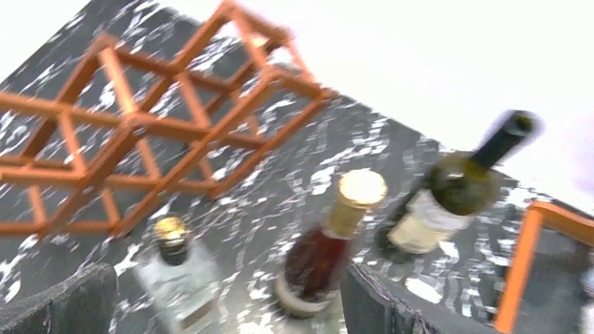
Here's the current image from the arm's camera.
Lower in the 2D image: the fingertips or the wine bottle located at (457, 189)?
the fingertips
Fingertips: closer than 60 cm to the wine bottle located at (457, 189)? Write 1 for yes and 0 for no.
1
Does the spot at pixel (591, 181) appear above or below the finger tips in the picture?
above
